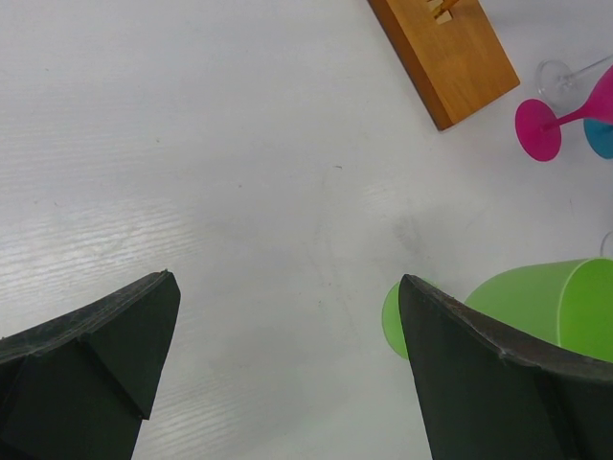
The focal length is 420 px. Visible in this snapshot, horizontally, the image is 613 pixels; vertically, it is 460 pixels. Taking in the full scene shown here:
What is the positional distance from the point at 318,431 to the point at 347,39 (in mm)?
346

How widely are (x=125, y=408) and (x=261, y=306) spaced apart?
216 millimetres

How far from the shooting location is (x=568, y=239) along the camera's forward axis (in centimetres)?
48.0

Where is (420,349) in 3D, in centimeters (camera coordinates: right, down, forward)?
(3.3, 3.5, 12.0)

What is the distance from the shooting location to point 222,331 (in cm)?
30.7

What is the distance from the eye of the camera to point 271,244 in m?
0.332

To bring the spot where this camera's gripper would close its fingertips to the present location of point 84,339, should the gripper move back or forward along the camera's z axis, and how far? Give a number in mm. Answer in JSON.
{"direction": "back", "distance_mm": 63}

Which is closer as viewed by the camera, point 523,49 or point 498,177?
point 498,177

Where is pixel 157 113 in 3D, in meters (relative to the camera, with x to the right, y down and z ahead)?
(-0.112, -0.087, 0.310)

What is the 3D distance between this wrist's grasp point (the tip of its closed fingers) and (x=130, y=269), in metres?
0.180

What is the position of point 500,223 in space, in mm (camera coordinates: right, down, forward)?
(204, -6, 440)

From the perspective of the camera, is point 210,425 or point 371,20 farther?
point 371,20

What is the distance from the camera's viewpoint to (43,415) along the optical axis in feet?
0.239

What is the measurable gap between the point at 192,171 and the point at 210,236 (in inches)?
2.02

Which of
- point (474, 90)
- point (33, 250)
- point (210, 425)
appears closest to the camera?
point (33, 250)

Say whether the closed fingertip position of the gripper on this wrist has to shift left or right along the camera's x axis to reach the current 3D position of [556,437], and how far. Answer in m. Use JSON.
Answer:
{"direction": "right", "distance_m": 0.042}

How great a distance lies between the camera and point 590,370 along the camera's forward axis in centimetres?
6.5

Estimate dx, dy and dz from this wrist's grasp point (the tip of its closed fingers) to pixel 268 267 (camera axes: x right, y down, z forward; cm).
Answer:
(-2.3, 1.2, 17.9)

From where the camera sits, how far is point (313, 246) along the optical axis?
0.347 metres

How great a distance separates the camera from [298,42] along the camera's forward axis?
37.0 cm

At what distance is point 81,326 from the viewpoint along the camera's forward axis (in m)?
0.091

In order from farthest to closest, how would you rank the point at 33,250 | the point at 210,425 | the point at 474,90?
1. the point at 474,90
2. the point at 210,425
3. the point at 33,250

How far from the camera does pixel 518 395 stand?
0.066m

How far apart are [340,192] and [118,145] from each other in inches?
7.13

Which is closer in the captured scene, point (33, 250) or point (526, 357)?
point (526, 357)

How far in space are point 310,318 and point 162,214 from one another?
141mm

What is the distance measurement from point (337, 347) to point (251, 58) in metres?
0.251
